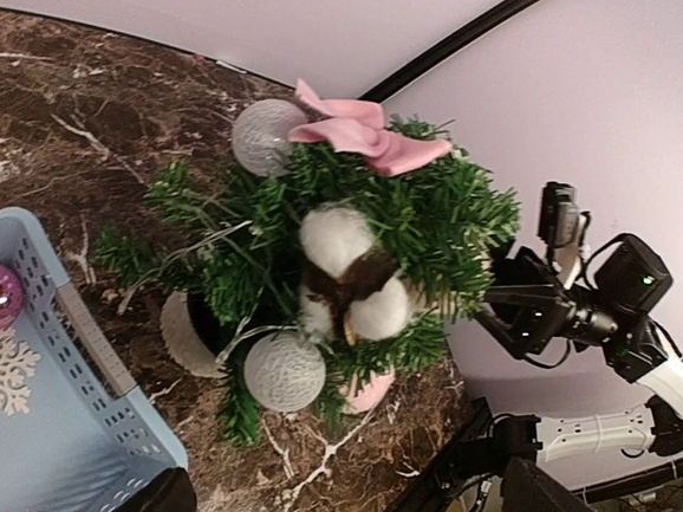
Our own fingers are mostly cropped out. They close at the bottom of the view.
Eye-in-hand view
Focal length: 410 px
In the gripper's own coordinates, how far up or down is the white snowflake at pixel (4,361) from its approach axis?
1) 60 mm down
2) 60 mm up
1)
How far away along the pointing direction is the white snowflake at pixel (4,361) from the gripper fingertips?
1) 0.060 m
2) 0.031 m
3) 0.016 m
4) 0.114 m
4)
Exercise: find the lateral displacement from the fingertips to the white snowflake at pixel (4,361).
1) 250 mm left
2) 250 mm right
1)
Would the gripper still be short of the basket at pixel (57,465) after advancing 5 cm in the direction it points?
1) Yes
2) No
1)
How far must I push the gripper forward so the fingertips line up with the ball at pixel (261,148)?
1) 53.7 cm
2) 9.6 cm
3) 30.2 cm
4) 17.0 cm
4)
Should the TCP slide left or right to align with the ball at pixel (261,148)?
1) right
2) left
2)
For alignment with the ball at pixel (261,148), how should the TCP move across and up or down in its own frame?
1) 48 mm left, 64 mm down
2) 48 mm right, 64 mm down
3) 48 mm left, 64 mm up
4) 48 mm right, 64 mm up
3)
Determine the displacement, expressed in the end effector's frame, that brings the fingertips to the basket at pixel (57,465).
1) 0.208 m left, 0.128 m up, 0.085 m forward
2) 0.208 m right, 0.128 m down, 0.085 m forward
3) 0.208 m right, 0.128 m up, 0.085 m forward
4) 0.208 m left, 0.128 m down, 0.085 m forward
4)
